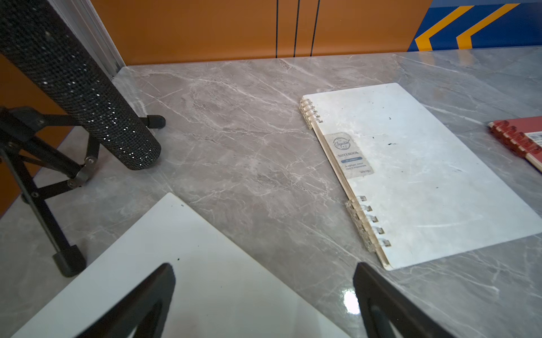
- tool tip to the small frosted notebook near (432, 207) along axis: 8.1 cm
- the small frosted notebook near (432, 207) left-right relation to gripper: right
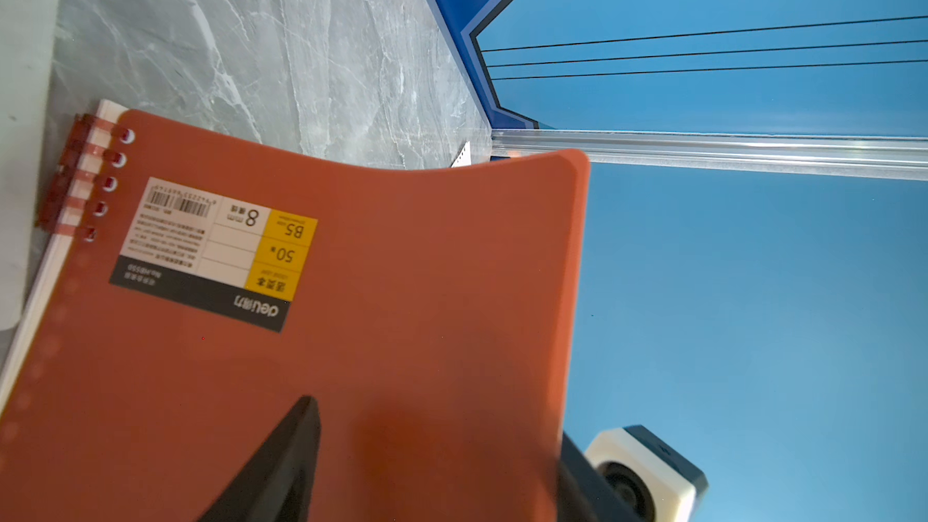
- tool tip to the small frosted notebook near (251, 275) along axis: 3.2 cm
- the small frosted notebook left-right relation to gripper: left
